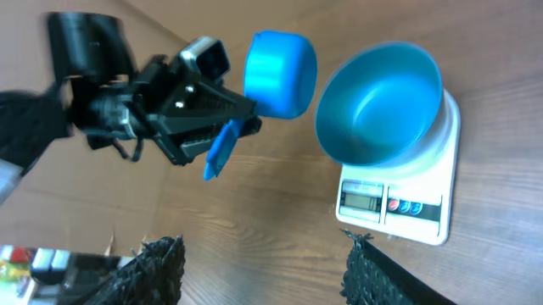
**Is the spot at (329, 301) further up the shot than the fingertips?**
no

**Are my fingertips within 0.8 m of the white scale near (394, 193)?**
yes

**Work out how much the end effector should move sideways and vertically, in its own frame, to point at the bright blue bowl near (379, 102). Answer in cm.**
right 16.3 cm, down 3.3 cm

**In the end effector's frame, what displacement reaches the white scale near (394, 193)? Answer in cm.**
right 16.7 cm, down 13.4 cm, forward 24.1 cm

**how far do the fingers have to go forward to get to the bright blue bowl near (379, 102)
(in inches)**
13.1 in

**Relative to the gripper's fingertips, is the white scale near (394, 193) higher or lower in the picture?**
higher

